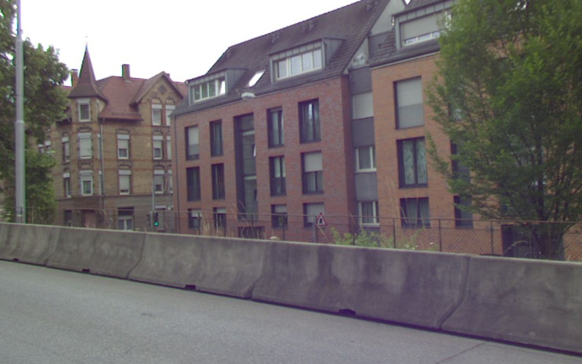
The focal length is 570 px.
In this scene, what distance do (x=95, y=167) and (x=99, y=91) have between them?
7067mm

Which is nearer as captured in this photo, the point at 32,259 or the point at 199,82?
the point at 32,259

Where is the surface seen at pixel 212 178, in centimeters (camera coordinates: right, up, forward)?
(-515, 24, 3771)

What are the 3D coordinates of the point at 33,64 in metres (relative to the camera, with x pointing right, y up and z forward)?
(-11.10, 4.93, 24.81)

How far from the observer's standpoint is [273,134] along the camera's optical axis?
3372cm

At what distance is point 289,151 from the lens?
32.3m

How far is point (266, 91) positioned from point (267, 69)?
284 cm

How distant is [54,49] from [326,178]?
14.5 metres

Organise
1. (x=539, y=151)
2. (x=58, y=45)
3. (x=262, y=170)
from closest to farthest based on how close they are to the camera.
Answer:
(x=539, y=151) → (x=58, y=45) → (x=262, y=170)

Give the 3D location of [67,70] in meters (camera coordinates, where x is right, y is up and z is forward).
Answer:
(-10.48, 5.08, 26.98)

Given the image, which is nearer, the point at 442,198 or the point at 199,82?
the point at 442,198

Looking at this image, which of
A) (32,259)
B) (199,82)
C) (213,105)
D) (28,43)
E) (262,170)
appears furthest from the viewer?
(199,82)

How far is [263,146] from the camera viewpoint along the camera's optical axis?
3392 centimetres

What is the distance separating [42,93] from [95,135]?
24.8m

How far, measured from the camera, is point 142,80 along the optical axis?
5790 centimetres

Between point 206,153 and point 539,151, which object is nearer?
point 539,151

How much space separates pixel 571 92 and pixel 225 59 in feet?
118

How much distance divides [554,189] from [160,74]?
48499 mm

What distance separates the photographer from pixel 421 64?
26.1 metres

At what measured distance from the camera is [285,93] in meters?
32.5

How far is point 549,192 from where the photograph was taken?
388 inches

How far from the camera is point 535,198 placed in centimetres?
971

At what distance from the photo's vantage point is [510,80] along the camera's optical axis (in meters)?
10.9
